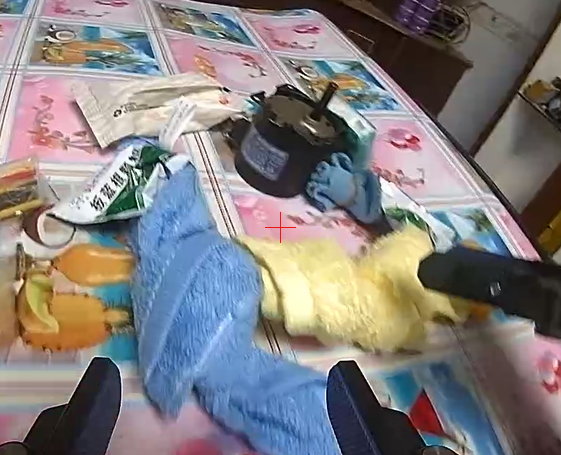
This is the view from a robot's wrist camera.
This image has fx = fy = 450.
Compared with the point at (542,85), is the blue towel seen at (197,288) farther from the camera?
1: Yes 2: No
2: No
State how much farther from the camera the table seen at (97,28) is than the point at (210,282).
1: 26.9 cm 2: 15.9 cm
1: 26.9 cm
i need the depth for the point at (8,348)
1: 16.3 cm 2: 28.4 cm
1: 16.3 cm
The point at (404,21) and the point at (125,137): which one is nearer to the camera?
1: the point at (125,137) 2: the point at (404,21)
1: the point at (125,137)
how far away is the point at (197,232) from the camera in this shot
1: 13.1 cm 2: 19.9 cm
2: 19.9 cm
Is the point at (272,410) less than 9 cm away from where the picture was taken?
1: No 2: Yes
1: No
